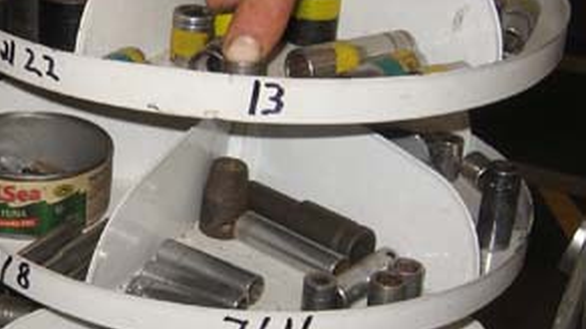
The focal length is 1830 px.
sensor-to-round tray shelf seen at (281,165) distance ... 38.4 inches.
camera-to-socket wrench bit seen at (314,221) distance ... 36.9 inches.
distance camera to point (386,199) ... 36.8 inches.
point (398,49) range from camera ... 35.8 inches.
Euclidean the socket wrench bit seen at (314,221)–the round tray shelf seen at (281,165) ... 2.0 inches.
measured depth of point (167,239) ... 36.4 inches.
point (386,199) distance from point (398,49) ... 3.1 inches.
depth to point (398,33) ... 36.3 inches.
